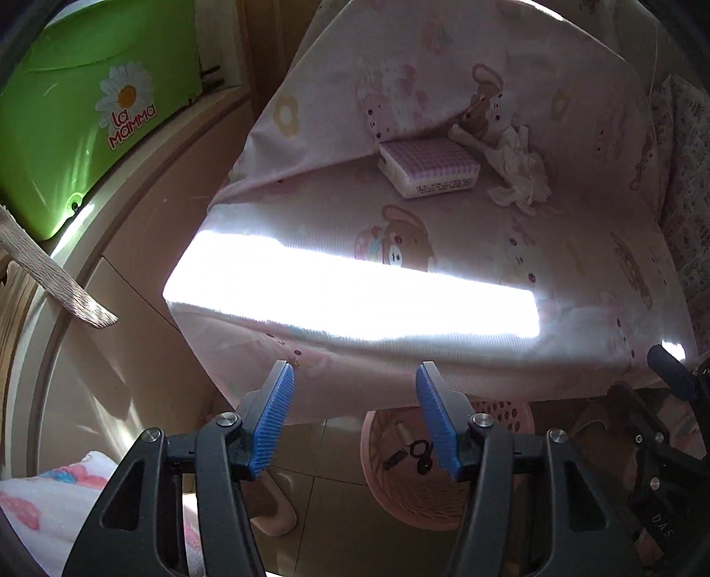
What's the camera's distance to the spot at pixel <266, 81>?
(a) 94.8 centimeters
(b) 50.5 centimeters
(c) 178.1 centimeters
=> b
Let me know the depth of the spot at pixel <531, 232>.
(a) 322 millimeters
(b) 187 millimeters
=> b
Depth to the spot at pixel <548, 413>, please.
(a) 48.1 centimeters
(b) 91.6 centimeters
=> a
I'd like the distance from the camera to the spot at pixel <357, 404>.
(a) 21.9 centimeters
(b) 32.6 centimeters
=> a
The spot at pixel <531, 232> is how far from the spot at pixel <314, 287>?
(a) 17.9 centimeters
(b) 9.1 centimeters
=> a
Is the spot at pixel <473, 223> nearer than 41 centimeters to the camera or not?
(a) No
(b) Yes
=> b
